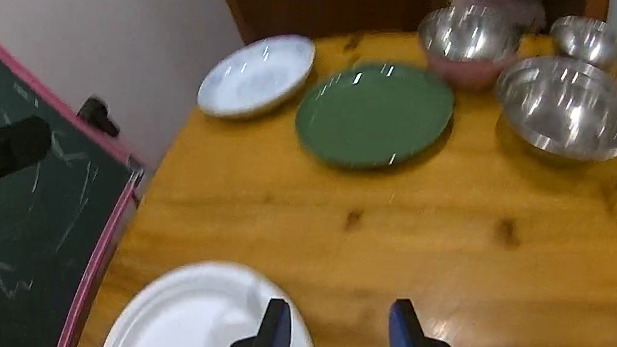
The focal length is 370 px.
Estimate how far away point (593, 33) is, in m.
0.35
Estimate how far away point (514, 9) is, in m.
0.85
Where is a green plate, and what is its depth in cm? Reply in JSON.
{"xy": [379, 113], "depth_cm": 40.4}
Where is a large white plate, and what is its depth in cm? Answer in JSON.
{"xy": [255, 78], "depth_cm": 51.8}
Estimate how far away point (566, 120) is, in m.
0.33
